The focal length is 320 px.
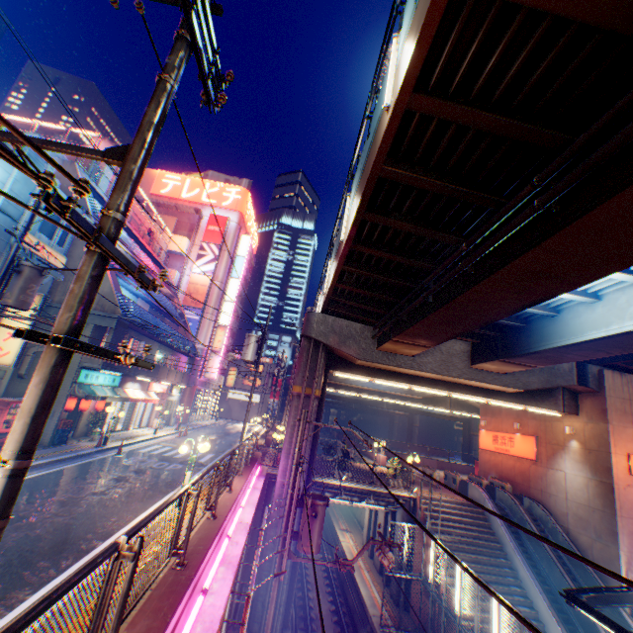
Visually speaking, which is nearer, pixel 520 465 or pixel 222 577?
pixel 222 577

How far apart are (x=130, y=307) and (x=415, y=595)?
2353 cm

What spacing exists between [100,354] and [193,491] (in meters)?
3.88

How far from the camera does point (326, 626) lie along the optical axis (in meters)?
17.6

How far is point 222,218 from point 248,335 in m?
29.6

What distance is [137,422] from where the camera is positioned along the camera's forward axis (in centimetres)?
2925

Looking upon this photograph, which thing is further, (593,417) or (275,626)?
(593,417)

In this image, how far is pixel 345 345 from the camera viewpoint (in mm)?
17609

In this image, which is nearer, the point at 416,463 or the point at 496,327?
the point at 496,327

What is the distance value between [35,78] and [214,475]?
266ft

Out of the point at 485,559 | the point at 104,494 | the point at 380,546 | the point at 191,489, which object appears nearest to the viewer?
the point at 191,489

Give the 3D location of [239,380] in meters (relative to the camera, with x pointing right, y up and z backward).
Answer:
(-15.28, -12.72, -63.09)

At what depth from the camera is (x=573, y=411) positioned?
19219mm

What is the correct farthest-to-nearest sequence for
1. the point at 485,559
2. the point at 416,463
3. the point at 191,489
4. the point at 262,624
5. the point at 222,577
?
the point at 416,463, the point at 485,559, the point at 262,624, the point at 222,577, the point at 191,489

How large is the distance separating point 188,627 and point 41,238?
1810 cm

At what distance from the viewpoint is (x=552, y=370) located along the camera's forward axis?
60.1 feet

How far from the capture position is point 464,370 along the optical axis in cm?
1783

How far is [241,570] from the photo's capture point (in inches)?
583

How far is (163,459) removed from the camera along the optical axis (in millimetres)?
18531

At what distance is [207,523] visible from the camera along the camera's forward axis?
7445 millimetres

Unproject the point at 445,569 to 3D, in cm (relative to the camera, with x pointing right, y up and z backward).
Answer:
(608, -1190, -1490)

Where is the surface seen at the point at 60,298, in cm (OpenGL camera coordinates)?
(-1478, 106, -1830)

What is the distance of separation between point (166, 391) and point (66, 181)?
18.6 m
